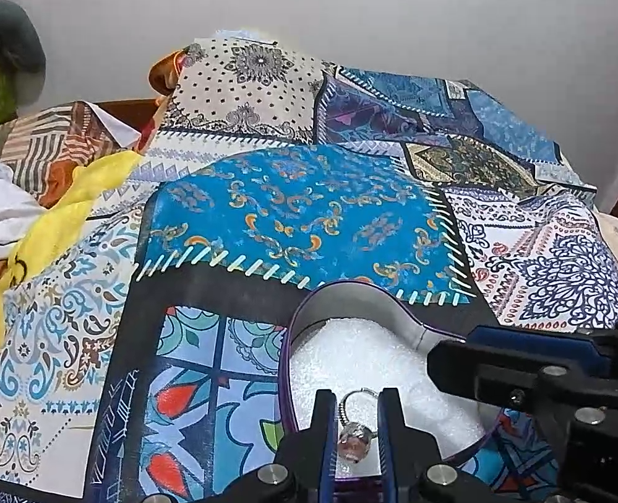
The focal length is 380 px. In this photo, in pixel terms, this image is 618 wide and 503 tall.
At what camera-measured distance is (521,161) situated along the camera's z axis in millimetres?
602

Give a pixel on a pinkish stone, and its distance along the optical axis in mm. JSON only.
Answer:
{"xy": [356, 441], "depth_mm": 126}

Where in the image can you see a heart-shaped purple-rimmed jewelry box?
[297,334]

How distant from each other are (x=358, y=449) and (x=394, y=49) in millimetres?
1496

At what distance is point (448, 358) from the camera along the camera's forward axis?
0.12m

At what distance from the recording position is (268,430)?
147 millimetres

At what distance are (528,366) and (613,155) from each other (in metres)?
2.32

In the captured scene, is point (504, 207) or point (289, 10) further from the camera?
point (289, 10)

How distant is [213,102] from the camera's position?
50.8 cm

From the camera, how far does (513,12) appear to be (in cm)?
116.9

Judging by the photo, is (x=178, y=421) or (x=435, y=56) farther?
(x=435, y=56)

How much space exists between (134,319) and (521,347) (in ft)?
0.60

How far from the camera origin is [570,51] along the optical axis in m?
1.25

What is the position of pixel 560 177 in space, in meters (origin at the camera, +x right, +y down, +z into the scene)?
(0.441, -0.150, 0.567)

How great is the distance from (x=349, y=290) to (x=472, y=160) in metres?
0.37

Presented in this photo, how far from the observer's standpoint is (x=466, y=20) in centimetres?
121.5

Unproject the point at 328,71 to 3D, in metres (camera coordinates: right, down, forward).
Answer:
(0.026, -0.323, 0.628)

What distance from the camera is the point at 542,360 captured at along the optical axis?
0.09 meters

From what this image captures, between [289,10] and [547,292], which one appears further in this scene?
[289,10]
